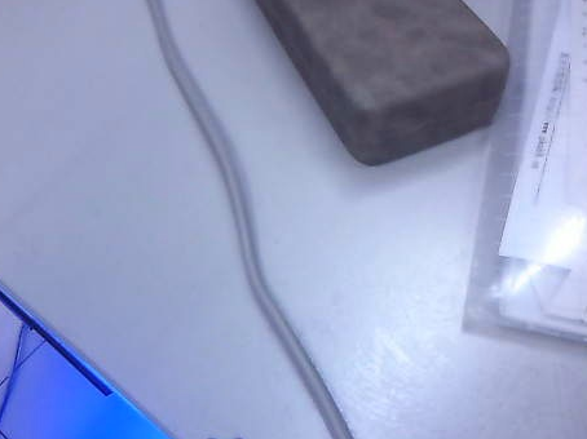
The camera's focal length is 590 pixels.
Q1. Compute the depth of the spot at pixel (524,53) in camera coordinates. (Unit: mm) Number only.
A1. 254

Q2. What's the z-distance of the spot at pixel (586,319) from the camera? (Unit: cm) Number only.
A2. 18.4

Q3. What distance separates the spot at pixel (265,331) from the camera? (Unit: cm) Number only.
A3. 19.5

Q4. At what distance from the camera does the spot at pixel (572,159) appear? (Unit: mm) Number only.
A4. 217

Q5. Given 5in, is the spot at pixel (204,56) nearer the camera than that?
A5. Nope.

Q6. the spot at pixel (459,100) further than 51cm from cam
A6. Nope.

